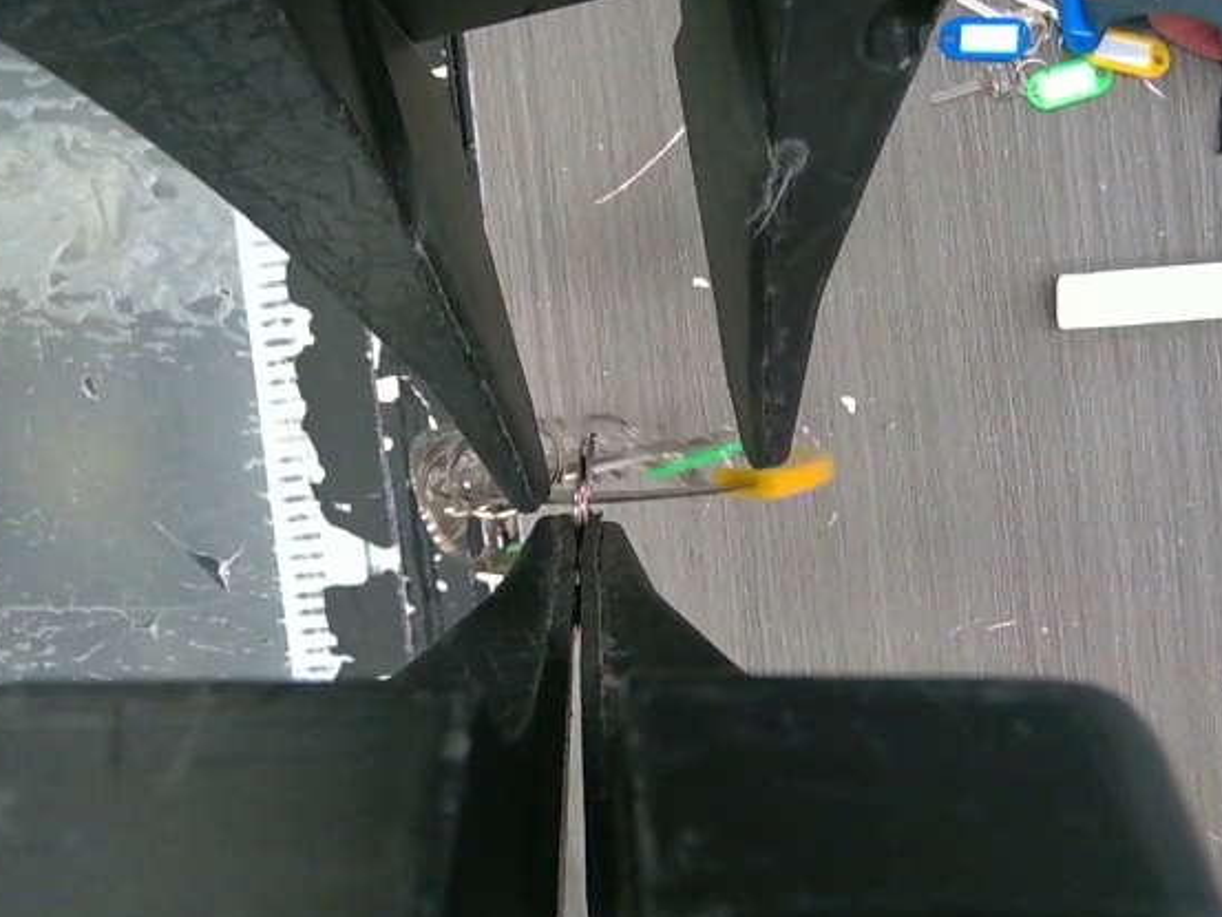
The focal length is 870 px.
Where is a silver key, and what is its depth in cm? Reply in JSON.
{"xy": [993, 82], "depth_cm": 47.1}
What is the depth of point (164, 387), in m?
0.483
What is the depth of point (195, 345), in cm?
48.2
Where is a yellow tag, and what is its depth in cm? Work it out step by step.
Pixel: (1125, 51)
Edges: (1097, 46), (1170, 62)
Size in the image = sqrt((1170 - 1097)^2 + (62 - 46)^2) = 75 px
True size: about 4.1 cm
Distance = focal length * true size / size in the image = 870 * 4.1 / 75 = 47.6 cm
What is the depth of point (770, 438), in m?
0.139
